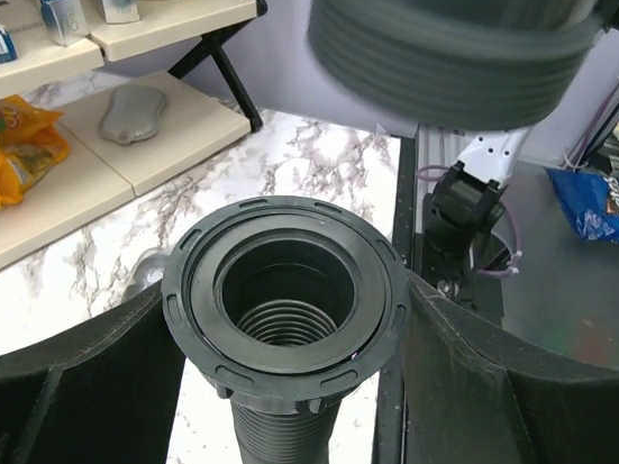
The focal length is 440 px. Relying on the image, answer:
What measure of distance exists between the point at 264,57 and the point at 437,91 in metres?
0.824

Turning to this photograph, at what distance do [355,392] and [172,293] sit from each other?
423 mm

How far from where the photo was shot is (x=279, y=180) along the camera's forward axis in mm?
715

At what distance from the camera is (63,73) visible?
463 millimetres

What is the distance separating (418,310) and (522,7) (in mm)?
75

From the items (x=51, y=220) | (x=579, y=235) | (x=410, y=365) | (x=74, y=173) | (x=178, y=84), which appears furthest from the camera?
(x=178, y=84)

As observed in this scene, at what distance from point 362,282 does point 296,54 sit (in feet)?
2.521

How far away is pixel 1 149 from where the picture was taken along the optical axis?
0.549 m

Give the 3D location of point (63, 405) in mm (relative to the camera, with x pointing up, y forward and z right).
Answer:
(-28, 72, -40)

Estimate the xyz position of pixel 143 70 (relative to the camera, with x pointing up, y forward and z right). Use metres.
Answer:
(0.315, 0.851, -0.324)

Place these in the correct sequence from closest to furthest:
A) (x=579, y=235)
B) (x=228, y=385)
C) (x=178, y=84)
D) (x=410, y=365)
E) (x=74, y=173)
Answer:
1. (x=228, y=385)
2. (x=410, y=365)
3. (x=74, y=173)
4. (x=579, y=235)
5. (x=178, y=84)

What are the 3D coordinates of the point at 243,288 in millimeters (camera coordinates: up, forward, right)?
(-19, 148, -22)

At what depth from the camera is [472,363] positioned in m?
0.079

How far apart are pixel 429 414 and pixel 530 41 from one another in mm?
84

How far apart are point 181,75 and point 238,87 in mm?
139

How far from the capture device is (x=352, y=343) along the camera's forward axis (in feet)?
0.371

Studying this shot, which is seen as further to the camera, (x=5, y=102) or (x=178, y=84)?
(x=178, y=84)

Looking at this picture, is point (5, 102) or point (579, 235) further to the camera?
point (579, 235)

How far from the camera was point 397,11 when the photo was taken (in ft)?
0.233

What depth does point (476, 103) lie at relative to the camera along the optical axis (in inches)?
3.02

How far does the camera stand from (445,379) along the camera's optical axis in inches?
3.72

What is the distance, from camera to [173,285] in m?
0.120
